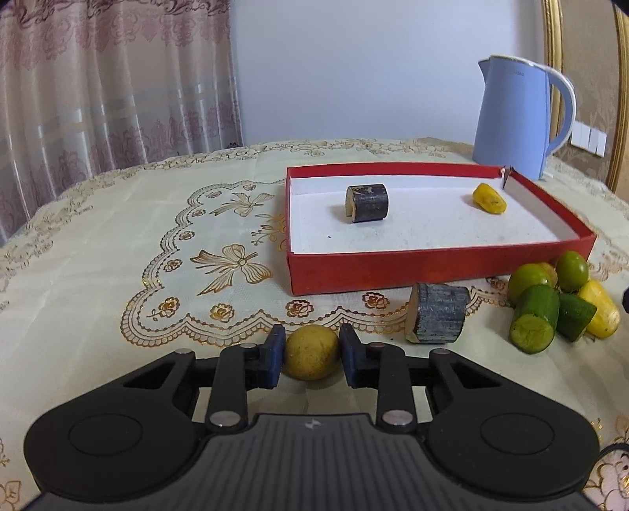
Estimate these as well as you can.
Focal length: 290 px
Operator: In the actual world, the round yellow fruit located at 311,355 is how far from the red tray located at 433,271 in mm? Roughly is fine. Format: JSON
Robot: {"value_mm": 117}
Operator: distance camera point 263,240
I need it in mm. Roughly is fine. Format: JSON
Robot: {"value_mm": 269}
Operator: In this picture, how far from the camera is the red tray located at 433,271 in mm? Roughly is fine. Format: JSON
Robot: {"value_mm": 199}
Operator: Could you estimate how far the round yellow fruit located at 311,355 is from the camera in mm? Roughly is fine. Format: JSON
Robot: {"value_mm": 129}
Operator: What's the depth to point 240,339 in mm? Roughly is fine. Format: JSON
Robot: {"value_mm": 175}
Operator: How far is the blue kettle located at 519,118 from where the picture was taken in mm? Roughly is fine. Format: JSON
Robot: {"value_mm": 384}
